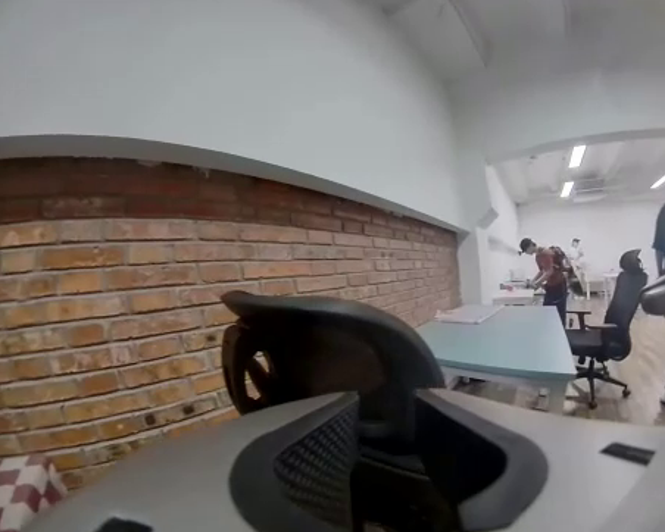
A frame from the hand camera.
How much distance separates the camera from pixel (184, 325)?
527 millimeters

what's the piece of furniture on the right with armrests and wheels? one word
Chair

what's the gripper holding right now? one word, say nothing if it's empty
Nothing

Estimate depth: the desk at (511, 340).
747 millimeters

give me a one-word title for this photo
Workspace

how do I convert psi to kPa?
Multiply the psi value by about 6.895 to get kPa.

